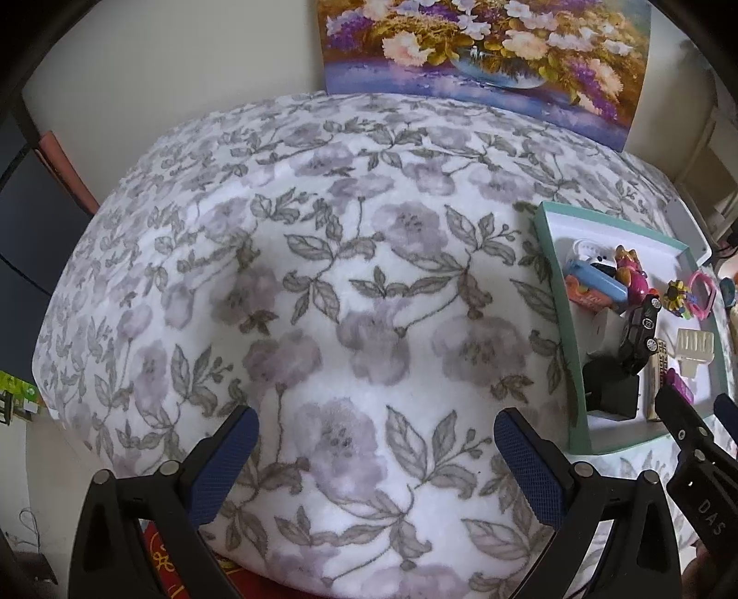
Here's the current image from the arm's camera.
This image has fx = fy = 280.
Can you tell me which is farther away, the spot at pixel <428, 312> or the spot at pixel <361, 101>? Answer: The spot at pixel <361, 101> is more distant.
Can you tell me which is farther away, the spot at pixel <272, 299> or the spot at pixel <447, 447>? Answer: The spot at pixel <272, 299> is more distant.
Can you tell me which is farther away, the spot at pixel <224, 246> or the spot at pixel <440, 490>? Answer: The spot at pixel <224, 246> is more distant.
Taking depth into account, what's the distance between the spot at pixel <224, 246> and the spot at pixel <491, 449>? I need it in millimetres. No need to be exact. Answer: About 307 mm, straight-line.
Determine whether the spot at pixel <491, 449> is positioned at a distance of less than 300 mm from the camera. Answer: yes
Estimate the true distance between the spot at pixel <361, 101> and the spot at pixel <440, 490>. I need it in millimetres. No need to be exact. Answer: Roughly 540 mm in a straight line.
